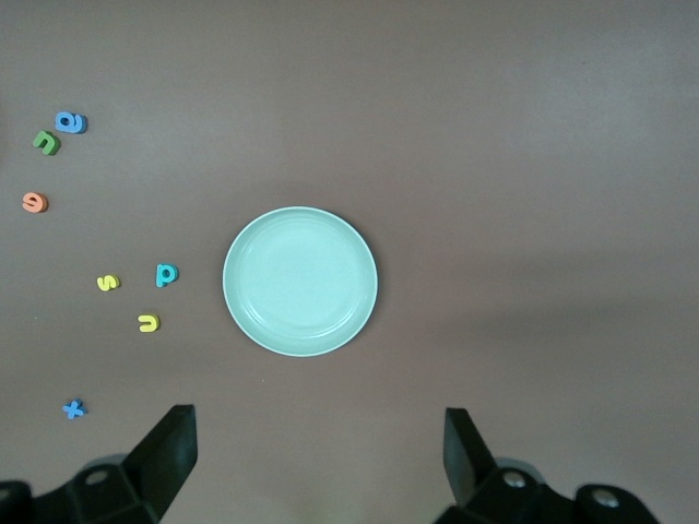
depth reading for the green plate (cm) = 56.0
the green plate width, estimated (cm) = 19.8
